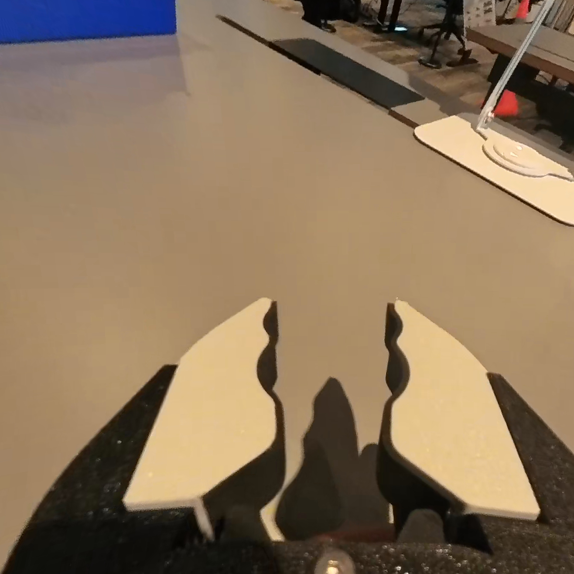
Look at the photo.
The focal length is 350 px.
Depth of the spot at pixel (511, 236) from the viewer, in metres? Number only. 0.310
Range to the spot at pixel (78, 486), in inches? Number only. 2.5
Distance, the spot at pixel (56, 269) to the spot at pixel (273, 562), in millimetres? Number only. 238
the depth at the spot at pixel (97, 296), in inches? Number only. 8.8
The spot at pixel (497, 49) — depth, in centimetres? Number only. 136.2
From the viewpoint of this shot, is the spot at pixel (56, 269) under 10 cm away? No
